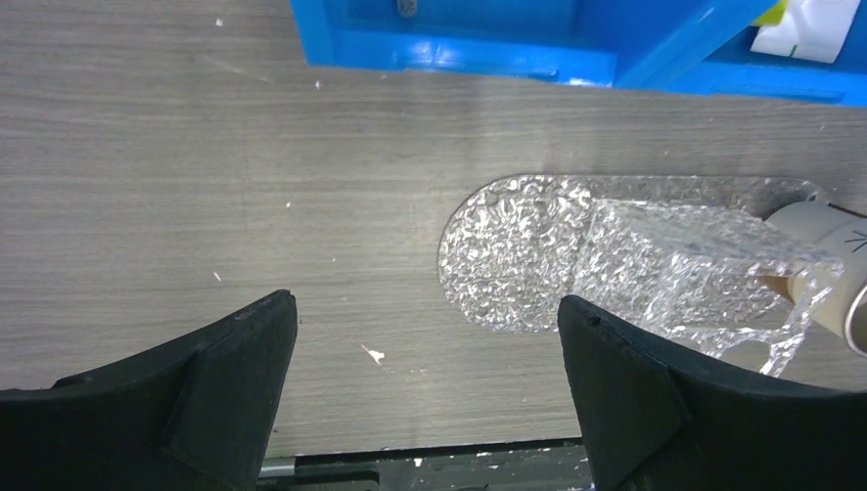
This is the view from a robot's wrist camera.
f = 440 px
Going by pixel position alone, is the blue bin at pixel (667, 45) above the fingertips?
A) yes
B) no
A
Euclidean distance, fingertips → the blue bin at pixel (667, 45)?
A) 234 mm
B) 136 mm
B
